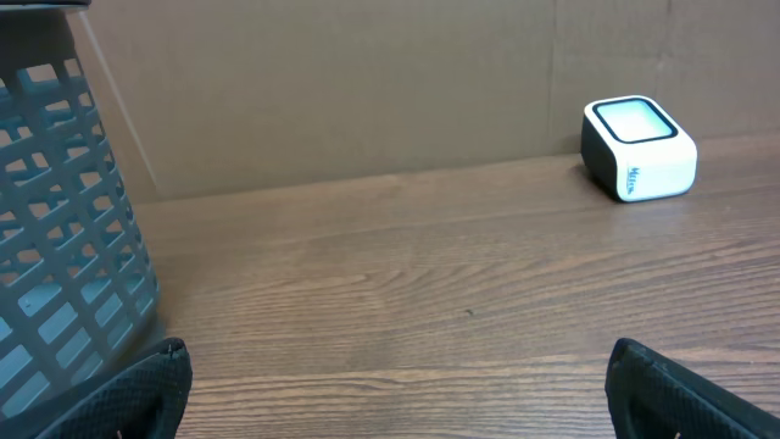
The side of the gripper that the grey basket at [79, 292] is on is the left.
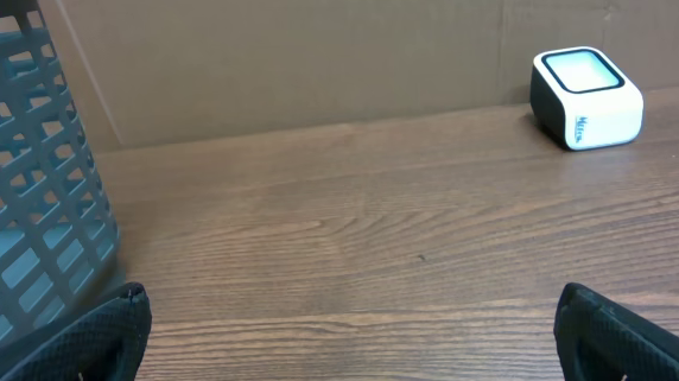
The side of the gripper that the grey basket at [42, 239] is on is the left.
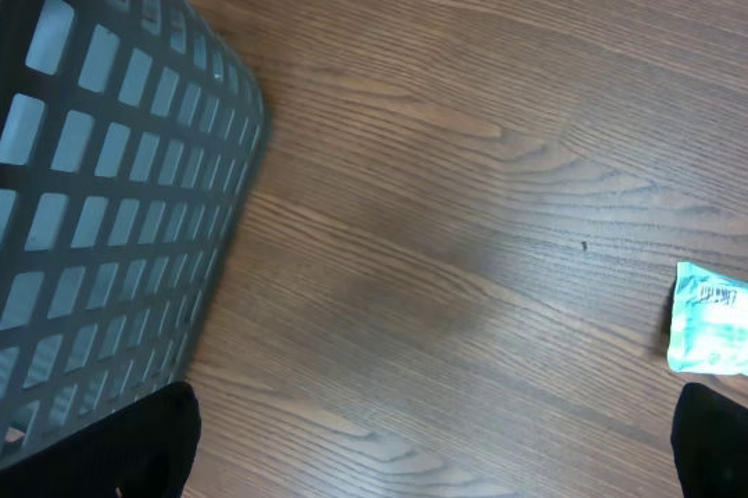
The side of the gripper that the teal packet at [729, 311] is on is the right.
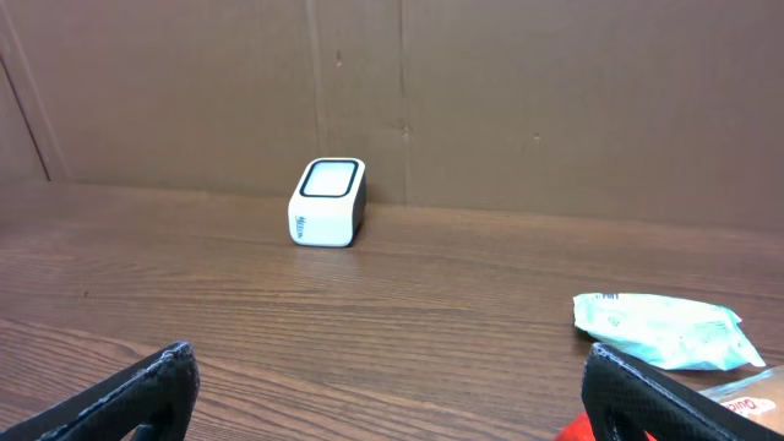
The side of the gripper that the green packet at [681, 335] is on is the right.
